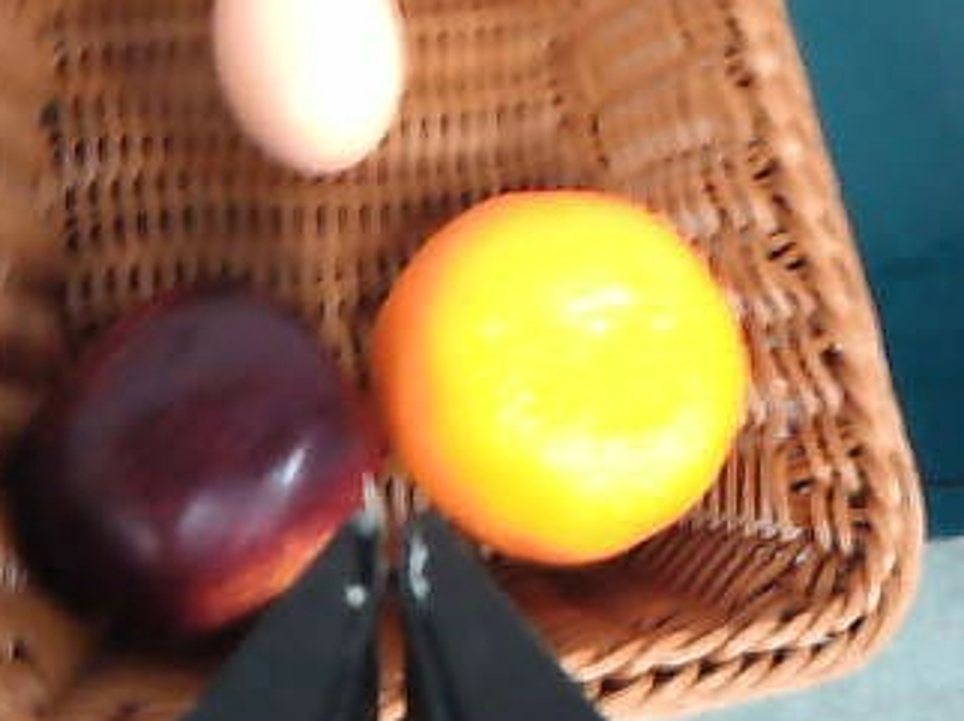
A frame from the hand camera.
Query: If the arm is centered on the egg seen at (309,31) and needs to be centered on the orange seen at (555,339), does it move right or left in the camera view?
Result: right
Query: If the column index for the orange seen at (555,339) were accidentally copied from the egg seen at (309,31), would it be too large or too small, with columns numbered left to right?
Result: too small
